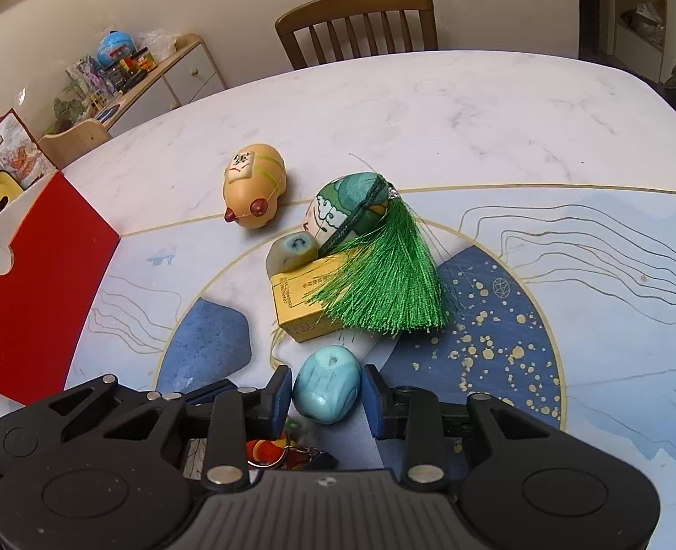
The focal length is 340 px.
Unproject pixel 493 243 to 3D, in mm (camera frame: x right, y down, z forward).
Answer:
(97, -20, 198)

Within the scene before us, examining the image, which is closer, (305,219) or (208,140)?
(305,219)

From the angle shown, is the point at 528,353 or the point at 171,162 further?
the point at 171,162

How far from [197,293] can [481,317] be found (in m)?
0.191

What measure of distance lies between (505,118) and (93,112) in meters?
1.008

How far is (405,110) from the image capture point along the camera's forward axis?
306 millimetres

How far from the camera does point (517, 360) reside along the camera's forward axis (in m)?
0.155

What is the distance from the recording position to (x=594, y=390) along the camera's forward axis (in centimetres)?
13.2

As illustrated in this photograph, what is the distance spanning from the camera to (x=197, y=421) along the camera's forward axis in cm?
8.1

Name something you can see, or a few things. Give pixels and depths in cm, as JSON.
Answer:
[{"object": "bead", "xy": [327, 384], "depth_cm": 13.6}]

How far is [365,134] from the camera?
0.970 ft

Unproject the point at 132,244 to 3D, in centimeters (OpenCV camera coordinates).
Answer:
(-20.8, -3.4, 30.2)

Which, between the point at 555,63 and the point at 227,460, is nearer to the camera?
the point at 227,460

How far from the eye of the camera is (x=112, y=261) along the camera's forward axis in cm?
29.7

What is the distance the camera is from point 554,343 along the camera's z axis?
154 mm

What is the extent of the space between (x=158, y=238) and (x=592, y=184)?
0.377 meters

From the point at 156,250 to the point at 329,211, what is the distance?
194 millimetres

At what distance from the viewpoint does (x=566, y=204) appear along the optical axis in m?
0.200
